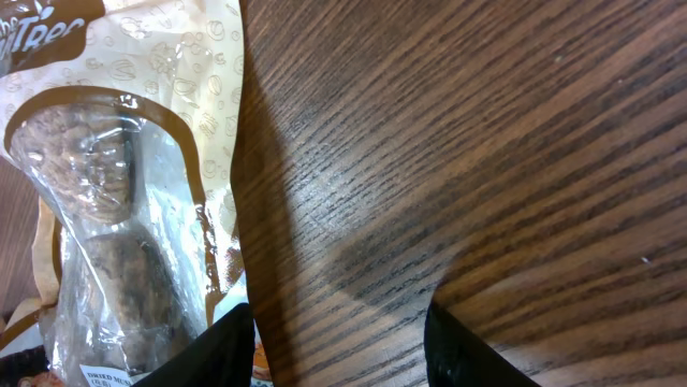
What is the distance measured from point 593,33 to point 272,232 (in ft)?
0.32

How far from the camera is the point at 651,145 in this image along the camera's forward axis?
0.06 metres

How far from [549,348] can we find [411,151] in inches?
2.30

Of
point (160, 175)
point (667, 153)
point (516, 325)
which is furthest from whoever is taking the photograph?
point (160, 175)

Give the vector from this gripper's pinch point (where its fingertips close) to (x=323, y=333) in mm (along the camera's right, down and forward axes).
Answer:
(-5, 13, 23)

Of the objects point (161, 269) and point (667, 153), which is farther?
point (161, 269)

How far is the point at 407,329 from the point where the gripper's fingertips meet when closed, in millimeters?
21

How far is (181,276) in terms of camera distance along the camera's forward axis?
114mm

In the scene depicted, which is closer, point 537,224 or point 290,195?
point 537,224

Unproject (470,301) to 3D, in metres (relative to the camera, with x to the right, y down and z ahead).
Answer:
(0.034, 0.028, 0.090)

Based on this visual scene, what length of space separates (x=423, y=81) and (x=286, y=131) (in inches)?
1.64

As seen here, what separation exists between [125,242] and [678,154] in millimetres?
143

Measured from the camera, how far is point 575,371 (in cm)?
8.2

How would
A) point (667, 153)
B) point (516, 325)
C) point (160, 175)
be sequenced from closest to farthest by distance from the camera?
point (667, 153) → point (516, 325) → point (160, 175)

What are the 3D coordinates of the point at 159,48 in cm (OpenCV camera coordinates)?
(-5.2, -4.1, 9.9)

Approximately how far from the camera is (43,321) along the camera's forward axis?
14.2 cm

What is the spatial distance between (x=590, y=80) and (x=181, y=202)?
0.11 metres

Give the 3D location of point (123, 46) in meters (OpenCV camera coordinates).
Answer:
(-0.062, -0.042, 0.099)

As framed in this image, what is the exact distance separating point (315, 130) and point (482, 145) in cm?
4.4

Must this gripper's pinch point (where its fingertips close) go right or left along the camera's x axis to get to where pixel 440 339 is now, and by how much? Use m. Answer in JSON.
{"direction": "right", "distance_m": 0.023}

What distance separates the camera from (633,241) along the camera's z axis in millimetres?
70

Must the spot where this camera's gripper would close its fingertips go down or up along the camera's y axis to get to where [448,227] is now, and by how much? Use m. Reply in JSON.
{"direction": "up", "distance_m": 0.026}

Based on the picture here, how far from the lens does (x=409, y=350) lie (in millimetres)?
103

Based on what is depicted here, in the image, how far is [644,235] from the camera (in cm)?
6.9

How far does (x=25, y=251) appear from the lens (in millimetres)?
217

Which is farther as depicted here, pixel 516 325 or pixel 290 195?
pixel 290 195

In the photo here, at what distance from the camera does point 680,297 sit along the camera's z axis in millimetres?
69
